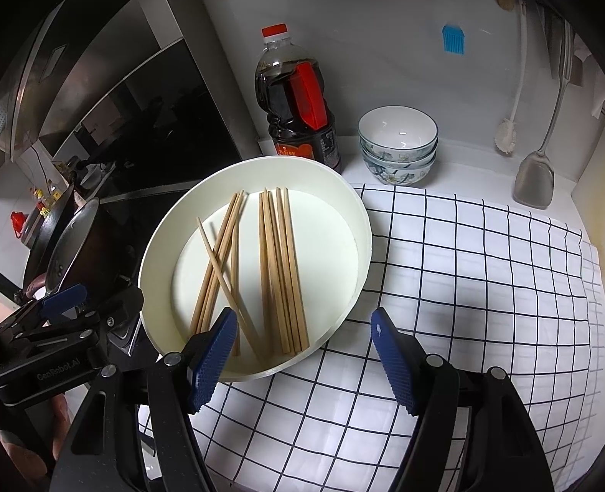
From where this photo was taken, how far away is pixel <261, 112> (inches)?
15.5 in
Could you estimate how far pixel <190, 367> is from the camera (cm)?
7.2 cm
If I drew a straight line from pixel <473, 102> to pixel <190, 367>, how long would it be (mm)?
457 mm
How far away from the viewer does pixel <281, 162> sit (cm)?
31.5 cm
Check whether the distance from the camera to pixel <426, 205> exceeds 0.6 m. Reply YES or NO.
NO
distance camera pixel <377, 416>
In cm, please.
18.5 cm
